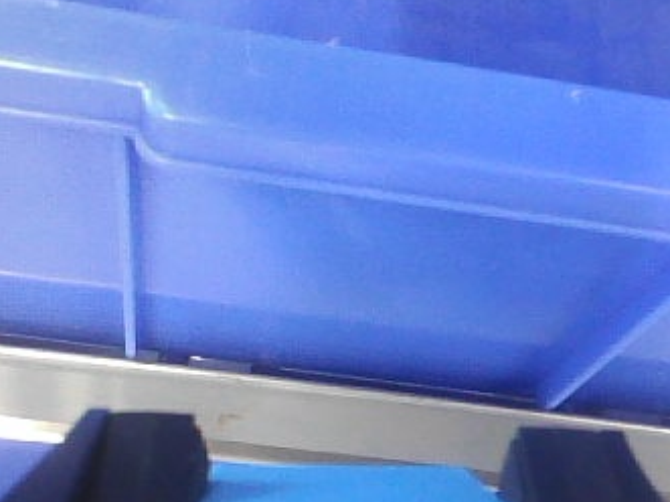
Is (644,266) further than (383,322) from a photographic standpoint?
No

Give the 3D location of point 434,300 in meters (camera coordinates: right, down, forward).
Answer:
(0.027, 0.014, 0.271)

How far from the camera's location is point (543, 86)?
0.19 metres

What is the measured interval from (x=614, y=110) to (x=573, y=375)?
0.12 m

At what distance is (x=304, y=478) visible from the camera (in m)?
0.11

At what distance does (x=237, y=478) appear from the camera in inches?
4.36

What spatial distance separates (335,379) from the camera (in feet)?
1.07

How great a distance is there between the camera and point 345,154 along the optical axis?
0.594 feet

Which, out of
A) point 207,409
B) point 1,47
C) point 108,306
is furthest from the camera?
point 207,409

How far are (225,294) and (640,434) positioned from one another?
15.5cm

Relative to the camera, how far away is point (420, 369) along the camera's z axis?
31.9 cm

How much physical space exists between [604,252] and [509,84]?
0.07 meters

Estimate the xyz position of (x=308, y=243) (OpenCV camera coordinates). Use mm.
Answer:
(-6, -2, 244)

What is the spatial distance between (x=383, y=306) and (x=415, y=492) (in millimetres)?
170

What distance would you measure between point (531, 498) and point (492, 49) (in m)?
0.34

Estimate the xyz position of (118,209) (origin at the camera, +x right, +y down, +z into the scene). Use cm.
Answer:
(-5.0, -0.9, 23.0)

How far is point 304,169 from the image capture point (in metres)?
0.18

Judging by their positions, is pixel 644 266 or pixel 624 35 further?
pixel 624 35

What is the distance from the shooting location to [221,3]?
402 millimetres

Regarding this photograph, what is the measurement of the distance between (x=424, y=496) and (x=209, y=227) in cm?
14.2

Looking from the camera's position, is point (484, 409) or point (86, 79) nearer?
point (86, 79)

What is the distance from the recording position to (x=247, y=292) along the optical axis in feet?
0.90

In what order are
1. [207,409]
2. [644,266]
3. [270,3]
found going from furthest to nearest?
[270,3]
[207,409]
[644,266]
